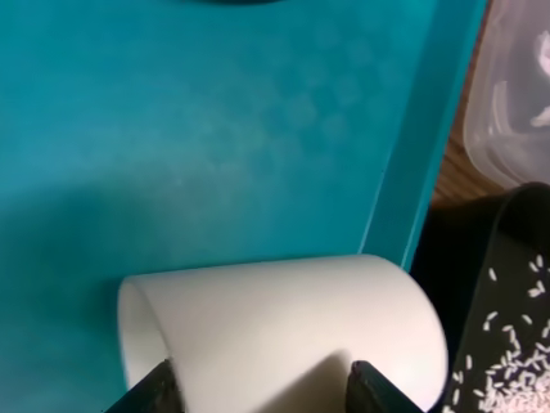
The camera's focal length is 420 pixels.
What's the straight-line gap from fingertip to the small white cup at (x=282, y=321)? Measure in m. 0.015
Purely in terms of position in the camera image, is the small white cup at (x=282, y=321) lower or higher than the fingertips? higher
